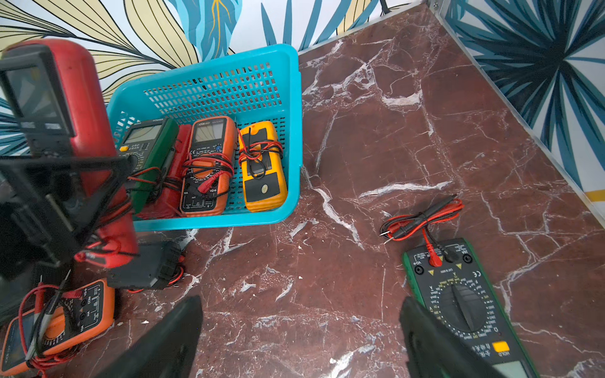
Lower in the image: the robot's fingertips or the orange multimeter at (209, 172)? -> The robot's fingertips
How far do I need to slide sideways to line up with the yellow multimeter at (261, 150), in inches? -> 2.4in to the left
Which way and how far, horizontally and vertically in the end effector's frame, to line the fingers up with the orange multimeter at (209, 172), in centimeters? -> 14.9cm to the left, 5.1cm down
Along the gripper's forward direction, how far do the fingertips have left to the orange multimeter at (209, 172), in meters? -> Approximately 0.262m
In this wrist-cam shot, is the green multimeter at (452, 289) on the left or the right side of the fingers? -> Right
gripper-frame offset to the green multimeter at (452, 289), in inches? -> 7.0in to the right, 4.7in down, 4.2in forward
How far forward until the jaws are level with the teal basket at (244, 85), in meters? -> Approximately 0.355m
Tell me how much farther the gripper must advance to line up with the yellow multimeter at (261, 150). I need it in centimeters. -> Approximately 27.0cm
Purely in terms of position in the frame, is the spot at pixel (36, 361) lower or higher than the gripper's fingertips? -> Lower
